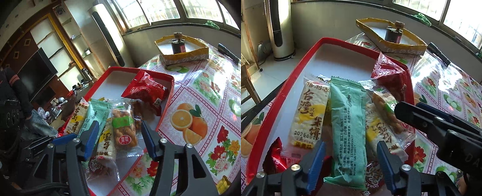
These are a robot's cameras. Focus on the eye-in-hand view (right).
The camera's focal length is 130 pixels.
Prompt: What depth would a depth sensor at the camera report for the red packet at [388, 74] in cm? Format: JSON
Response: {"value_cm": 20.2}

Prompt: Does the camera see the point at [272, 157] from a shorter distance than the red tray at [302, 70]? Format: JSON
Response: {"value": true}

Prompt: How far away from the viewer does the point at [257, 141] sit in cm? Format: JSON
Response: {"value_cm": 10.7}

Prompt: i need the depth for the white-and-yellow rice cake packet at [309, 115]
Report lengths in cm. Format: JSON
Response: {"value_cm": 12.1}

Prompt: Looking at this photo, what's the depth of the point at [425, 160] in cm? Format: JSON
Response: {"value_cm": 19.3}

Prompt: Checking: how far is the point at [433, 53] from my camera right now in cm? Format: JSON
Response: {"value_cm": 57.2}

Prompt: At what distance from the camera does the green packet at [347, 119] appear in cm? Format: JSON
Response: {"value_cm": 13.2}

